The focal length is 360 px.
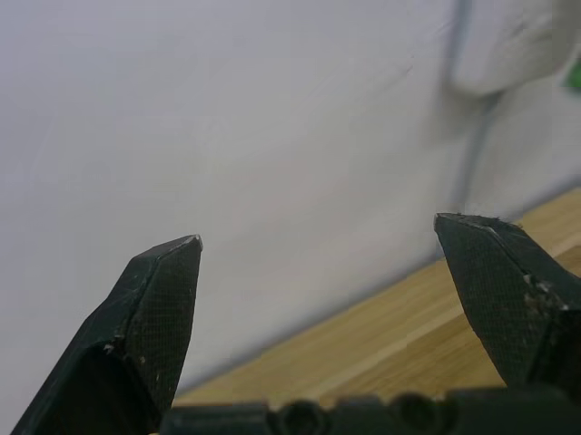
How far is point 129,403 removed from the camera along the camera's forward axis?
0.212ft

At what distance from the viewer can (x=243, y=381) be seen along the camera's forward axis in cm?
30.3

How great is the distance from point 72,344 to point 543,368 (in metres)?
0.082

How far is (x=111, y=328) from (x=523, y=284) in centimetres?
7.5

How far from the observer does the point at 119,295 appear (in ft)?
0.226

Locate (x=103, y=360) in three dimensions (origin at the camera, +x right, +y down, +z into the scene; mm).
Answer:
(-31, 23, 59)

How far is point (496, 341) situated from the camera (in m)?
0.076

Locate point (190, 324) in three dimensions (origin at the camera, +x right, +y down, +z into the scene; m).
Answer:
(-0.026, 0.027, 0.092)

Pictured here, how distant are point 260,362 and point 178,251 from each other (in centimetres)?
25.6

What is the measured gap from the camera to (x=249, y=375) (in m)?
0.306

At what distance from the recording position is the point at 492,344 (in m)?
0.077

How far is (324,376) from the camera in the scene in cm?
29.8

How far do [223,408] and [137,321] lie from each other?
2.3cm

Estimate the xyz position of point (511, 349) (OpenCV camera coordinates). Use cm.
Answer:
(4.3, 2.6, 7.0)

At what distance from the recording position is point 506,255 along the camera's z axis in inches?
2.83

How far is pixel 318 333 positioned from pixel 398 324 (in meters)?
0.074

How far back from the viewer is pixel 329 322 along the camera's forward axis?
1.109 feet

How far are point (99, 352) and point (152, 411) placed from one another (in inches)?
0.76
